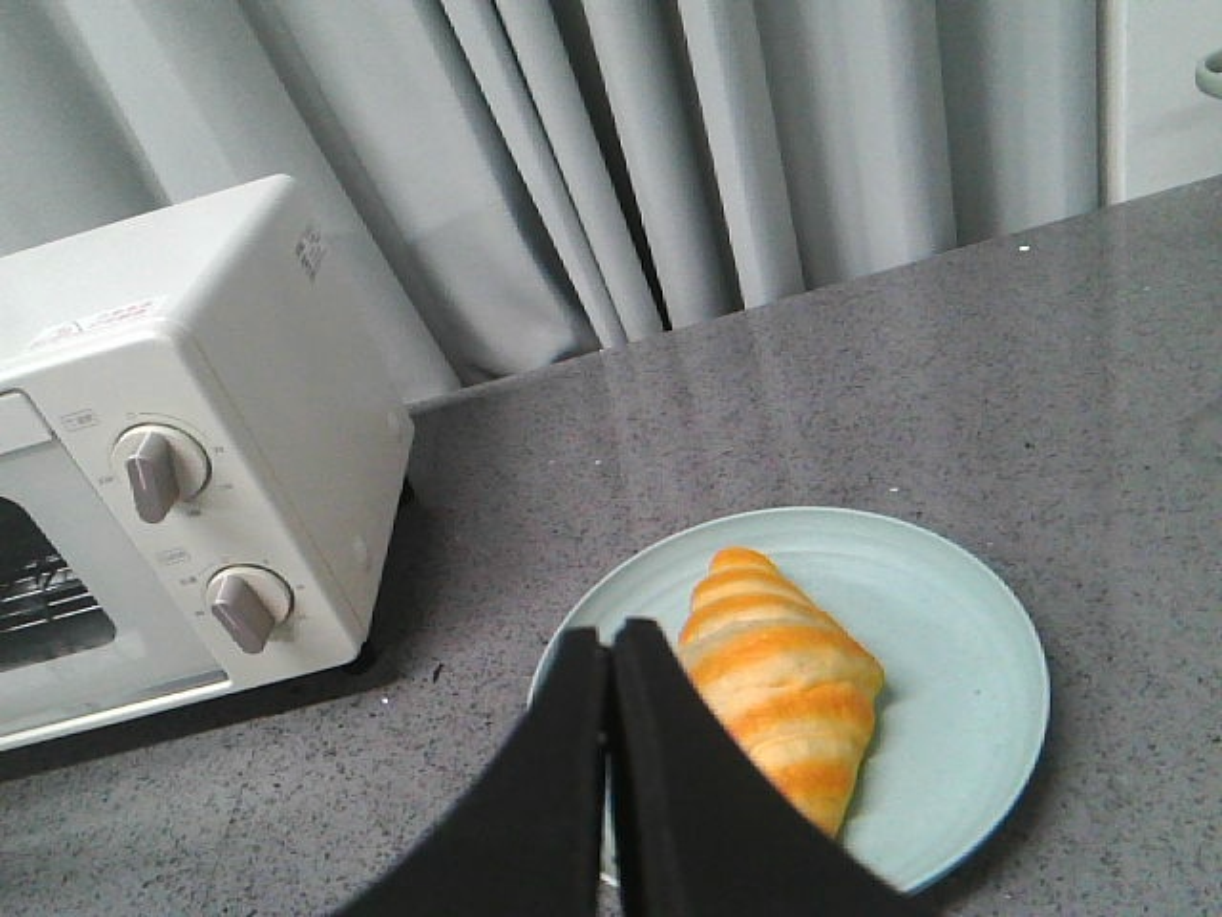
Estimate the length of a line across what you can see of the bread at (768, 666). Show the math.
Physical size ≈ 9.6 cm
Edge pixels: (694, 592), (864, 762)
Size in pixels = √((864 − 694)² + (762 − 592)²) = 240 px
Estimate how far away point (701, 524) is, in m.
0.448
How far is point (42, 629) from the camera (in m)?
0.427
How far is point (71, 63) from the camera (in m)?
0.620
